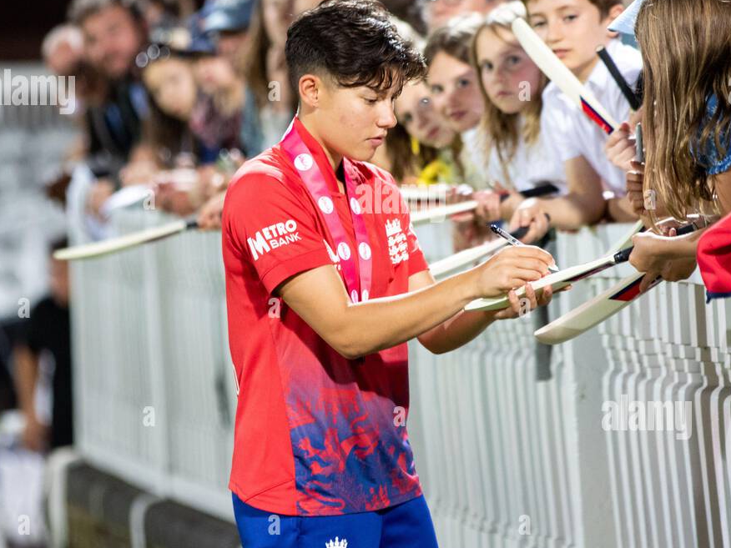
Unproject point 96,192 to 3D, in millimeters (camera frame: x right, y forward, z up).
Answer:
(-1450, 9025, 441)

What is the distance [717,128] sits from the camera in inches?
142

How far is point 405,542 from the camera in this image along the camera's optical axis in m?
3.65

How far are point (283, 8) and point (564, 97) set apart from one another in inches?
103

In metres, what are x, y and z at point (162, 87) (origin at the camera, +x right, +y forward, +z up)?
(-1.03, 8.48, 0.95)

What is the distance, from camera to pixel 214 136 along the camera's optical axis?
26.3 feet

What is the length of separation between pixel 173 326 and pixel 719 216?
4695mm

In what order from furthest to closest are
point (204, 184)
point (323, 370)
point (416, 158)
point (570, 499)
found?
1. point (204, 184)
2. point (416, 158)
3. point (570, 499)
4. point (323, 370)

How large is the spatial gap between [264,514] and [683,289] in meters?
1.20

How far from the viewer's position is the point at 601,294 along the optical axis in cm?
395

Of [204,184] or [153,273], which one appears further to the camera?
[153,273]

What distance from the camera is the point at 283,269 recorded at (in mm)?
3423

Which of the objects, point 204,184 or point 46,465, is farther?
point 46,465

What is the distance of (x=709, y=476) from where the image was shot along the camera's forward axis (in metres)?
3.98

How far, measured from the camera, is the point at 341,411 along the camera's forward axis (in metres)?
3.56

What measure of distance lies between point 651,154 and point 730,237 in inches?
18.3

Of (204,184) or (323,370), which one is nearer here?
(323,370)

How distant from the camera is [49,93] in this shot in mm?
14860

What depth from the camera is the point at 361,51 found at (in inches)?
137

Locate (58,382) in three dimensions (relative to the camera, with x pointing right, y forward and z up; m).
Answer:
(-1.91, 10.43, -0.67)

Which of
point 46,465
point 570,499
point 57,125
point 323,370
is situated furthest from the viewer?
point 57,125

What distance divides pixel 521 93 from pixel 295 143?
1559 mm

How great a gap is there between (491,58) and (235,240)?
5.55ft
